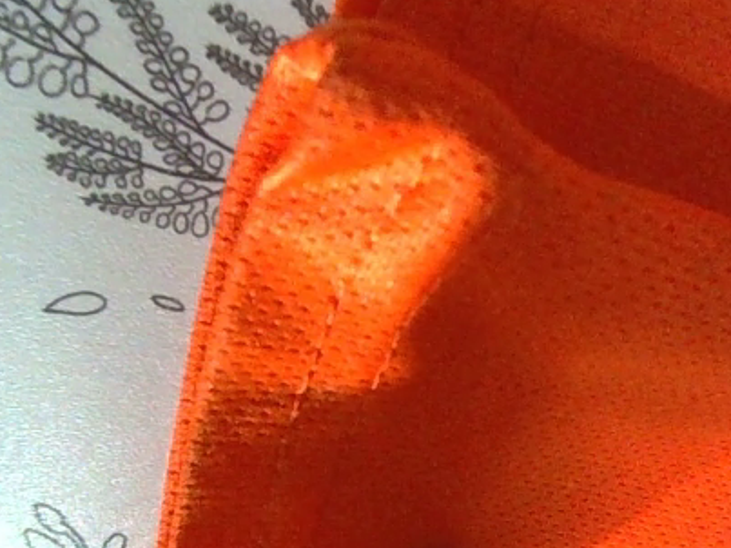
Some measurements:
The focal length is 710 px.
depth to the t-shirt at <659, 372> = 7.4 centimetres.
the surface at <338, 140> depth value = 6.2 centimetres.
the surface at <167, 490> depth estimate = 8.1 centimetres.
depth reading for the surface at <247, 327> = 6.8 centimetres.
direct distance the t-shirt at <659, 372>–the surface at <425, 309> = 2.7 centimetres.
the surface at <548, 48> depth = 6.9 centimetres.
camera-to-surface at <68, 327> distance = 7.6 centimetres.
